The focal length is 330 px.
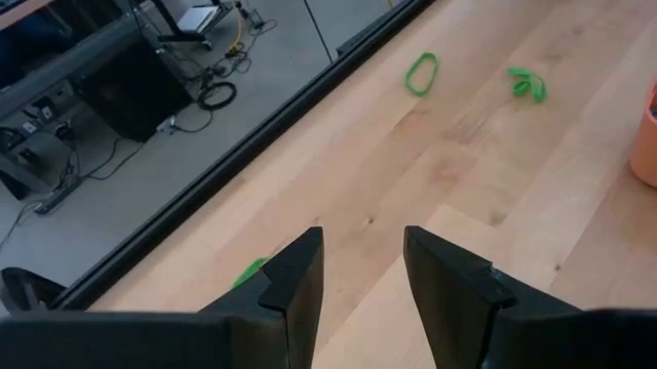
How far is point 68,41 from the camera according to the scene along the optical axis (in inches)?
81.40

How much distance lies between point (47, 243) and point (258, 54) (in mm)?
1795

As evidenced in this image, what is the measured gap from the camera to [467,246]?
25.0 centimetres

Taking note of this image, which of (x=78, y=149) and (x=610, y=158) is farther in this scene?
(x=78, y=149)

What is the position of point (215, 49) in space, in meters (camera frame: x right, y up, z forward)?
(-0.980, 1.167, 2.792)

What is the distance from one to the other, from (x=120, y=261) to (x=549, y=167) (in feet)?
1.317

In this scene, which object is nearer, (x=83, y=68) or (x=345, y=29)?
(x=83, y=68)

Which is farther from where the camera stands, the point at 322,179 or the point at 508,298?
the point at 322,179

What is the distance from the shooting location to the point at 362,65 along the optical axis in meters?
0.440

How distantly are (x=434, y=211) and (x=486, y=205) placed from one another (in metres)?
0.040

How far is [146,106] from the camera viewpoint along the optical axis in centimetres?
213.6

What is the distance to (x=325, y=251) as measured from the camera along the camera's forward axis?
283mm

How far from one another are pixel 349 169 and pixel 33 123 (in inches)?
112.06

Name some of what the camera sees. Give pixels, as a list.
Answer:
- green band [248,272]

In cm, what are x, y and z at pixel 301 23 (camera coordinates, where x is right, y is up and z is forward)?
(-23.8, 131.5, 263.9)

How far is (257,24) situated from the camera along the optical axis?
9.516 ft

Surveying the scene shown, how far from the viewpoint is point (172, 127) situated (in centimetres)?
218.9

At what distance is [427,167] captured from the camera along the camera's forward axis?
306mm
